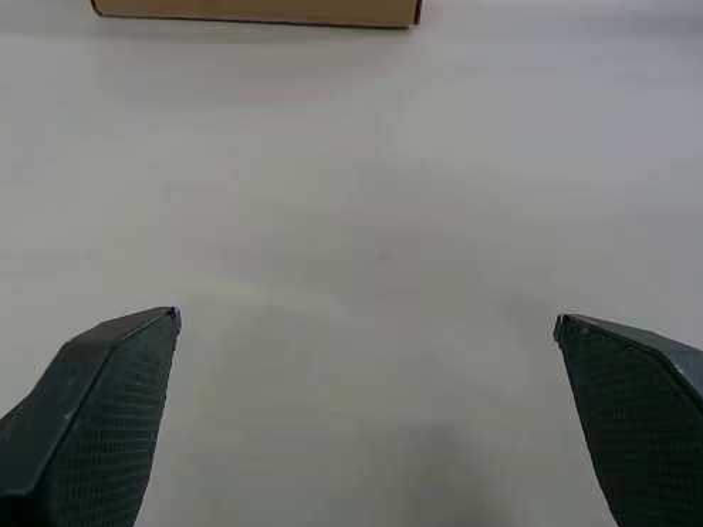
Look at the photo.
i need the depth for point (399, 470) I'd say 0.102 meters.
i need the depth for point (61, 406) I'd say 0.061 meters.
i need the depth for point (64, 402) I'd say 0.062 meters.
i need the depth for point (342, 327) I'd say 0.127 meters.
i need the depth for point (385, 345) I'd say 0.124 meters.
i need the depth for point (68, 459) I'd say 0.058 meters.
